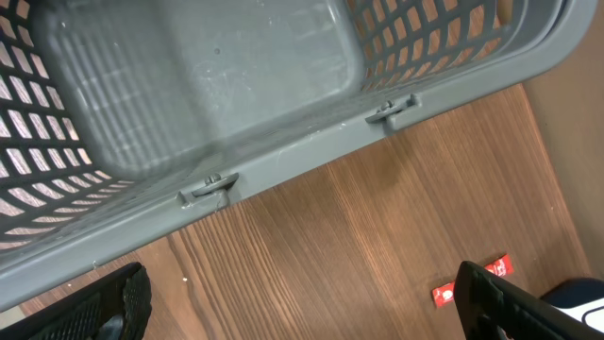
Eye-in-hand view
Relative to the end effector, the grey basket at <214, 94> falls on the left.
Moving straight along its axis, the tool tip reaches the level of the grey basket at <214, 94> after 318 mm.
